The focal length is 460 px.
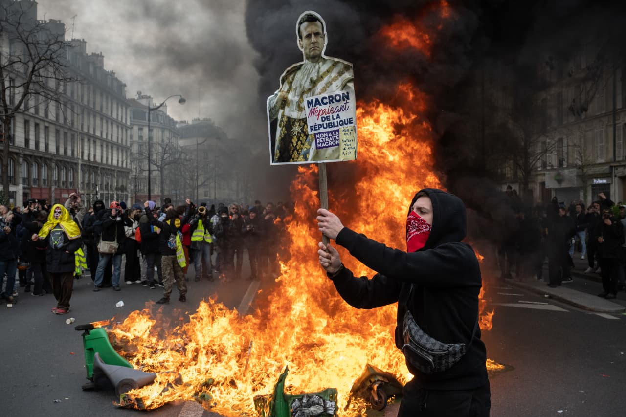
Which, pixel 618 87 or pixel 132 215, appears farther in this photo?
pixel 618 87

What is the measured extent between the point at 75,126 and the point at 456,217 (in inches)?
2219

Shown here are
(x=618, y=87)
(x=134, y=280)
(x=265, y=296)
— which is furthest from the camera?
(x=618, y=87)

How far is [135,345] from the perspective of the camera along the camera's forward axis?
5.02 metres

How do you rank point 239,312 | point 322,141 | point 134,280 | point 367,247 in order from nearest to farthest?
point 367,247
point 322,141
point 239,312
point 134,280

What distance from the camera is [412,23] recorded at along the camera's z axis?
7.18 metres

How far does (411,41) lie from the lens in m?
7.11

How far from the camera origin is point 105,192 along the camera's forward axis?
183ft

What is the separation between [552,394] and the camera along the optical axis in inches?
180

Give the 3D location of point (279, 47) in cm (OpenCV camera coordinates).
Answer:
(-54, -264, 752)

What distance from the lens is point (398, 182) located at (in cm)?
635

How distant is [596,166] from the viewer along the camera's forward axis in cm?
2783

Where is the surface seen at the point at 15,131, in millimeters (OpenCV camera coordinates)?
(-24346, -6322, 37406)

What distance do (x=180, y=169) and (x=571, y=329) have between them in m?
48.9

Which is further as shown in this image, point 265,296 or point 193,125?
point 193,125

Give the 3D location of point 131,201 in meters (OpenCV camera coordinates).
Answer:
(-25.86, -0.98, 65.25)

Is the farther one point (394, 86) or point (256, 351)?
point (394, 86)

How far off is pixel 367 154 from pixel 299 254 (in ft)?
5.71

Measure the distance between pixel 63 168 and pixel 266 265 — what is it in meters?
41.9

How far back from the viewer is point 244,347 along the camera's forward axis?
496 centimetres

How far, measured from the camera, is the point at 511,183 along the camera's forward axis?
18797mm

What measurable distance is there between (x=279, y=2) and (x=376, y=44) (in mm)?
2105

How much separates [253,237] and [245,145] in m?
3.19
